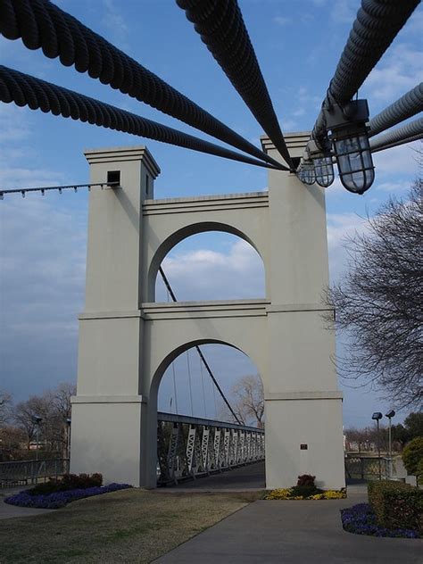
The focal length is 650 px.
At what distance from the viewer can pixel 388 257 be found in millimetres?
12008

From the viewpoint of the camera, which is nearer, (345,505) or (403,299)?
(403,299)

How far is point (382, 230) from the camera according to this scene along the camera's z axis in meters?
12.6

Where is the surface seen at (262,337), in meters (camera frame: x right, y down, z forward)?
(1.60, 1.74, 20.23)

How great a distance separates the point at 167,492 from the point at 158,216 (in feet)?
28.9

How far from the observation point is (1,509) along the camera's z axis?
51.6 ft

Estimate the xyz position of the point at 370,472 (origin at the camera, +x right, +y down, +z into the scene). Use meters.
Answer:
(6.22, 7.44, 25.30)

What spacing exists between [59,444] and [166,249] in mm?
36884

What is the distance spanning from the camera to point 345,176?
18.6 feet

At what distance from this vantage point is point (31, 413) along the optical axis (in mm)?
64500

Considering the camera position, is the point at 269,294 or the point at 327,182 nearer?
the point at 327,182

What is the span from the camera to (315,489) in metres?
17.9

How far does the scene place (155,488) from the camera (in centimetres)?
2055

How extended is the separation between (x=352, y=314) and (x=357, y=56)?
9.46 metres

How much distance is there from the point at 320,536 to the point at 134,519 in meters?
3.89

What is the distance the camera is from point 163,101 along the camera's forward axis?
4.90 m

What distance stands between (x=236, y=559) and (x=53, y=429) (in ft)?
172

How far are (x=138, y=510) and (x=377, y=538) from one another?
5.84 metres

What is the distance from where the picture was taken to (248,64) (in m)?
4.28

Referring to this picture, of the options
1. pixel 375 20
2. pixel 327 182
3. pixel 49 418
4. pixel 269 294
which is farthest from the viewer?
pixel 49 418

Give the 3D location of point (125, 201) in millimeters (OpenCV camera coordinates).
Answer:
(-2891, -2711, 21734)

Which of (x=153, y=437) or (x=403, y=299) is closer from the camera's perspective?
(x=403, y=299)

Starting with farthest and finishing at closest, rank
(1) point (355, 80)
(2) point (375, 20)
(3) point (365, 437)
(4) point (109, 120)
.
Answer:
(3) point (365, 437), (4) point (109, 120), (1) point (355, 80), (2) point (375, 20)
